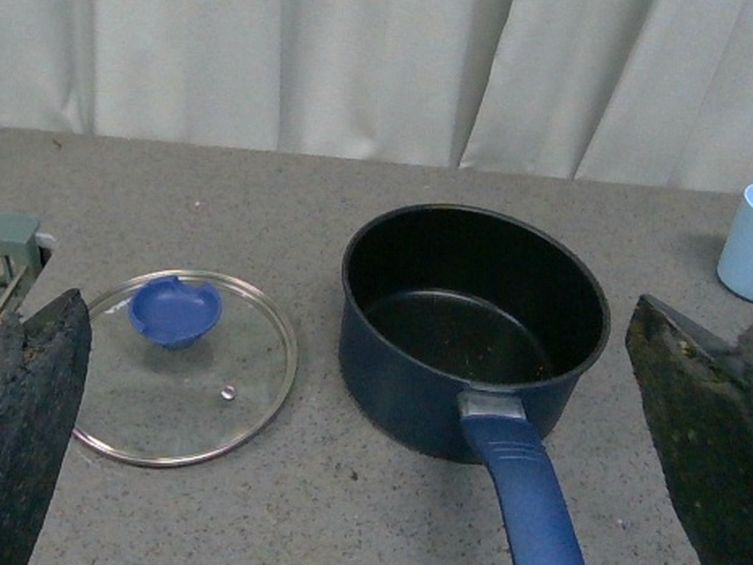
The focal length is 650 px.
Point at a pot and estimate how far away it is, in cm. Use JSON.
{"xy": [476, 319], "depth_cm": 50.3}
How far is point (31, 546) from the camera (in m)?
0.084
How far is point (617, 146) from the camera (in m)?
0.678
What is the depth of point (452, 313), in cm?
50.7
